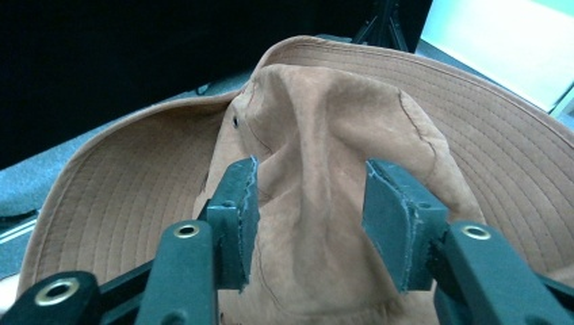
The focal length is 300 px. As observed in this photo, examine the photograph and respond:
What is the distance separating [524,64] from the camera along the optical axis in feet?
3.800

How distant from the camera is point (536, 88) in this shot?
3.899 feet

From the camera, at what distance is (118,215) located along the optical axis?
21.1 centimetres

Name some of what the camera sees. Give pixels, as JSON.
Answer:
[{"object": "brown hat", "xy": [325, 168]}]

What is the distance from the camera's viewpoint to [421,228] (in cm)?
7.4

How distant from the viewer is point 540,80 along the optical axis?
3.807 feet

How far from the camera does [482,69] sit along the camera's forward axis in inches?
49.91

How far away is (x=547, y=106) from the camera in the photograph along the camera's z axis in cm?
120.5

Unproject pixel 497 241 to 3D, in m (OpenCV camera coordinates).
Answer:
(0.046, 0.017, 0.064)

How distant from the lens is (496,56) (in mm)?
1199
